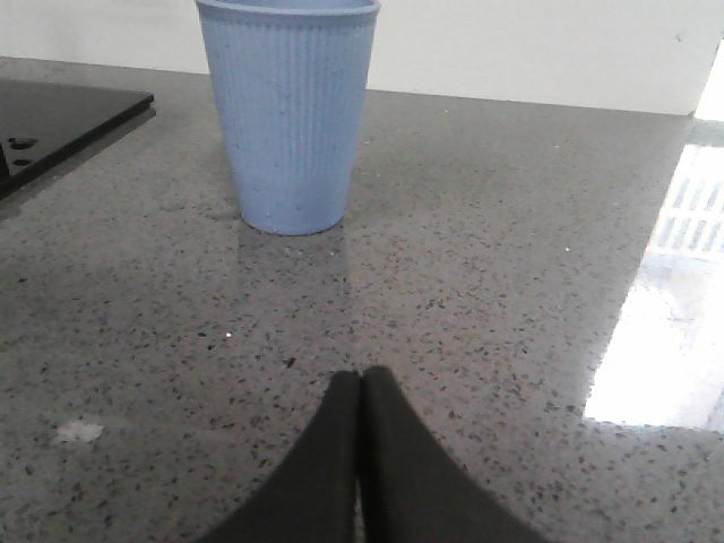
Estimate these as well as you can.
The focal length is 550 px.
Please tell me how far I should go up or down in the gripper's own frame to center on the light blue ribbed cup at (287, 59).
Up: 2.7 inches
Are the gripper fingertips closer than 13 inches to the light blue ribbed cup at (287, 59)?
Yes
